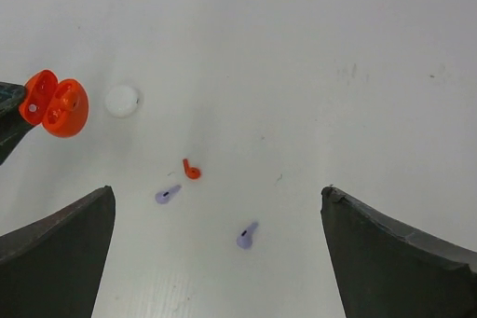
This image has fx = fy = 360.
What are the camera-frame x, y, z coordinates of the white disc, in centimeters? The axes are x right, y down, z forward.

(-13.9, -7.2, 50.6)

